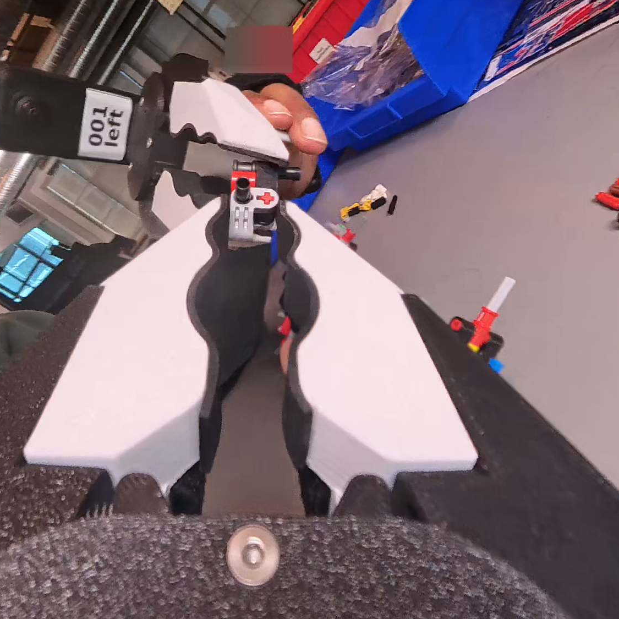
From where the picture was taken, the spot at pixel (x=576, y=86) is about 30.6 centimetres away.
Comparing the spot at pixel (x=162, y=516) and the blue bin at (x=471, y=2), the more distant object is the blue bin at (x=471, y=2).
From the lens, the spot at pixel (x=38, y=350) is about 7.6 centimetres away.
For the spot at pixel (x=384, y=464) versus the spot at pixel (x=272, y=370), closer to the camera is the spot at pixel (x=384, y=464).
